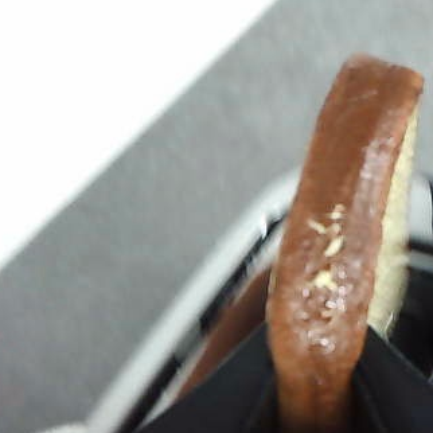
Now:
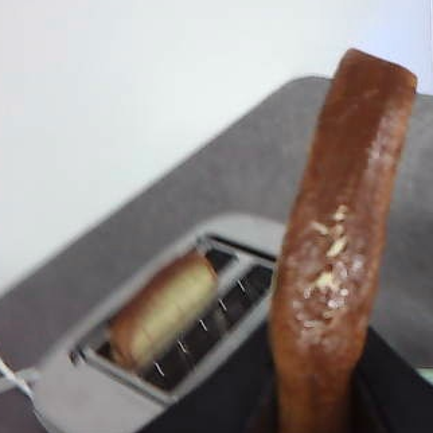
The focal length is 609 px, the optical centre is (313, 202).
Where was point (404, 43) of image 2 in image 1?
out of view
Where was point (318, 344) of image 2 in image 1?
moved
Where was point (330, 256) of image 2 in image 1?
moved
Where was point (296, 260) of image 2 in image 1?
moved
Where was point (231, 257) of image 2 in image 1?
hidden
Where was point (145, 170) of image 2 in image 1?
[135, 109]
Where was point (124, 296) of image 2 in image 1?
[147, 352]
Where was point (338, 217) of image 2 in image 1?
moved
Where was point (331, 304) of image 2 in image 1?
moved
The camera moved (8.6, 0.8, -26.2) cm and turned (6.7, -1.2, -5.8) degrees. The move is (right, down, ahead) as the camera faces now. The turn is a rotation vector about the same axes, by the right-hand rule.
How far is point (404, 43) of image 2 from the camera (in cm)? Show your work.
Match in image 1: out of view, so can't triangulate
Depth by eye ≈ 171.4 cm
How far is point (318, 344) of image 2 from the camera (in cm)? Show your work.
Match in image 1: it moved, so can't triangulate
Depth by eye ≈ 9.2 cm
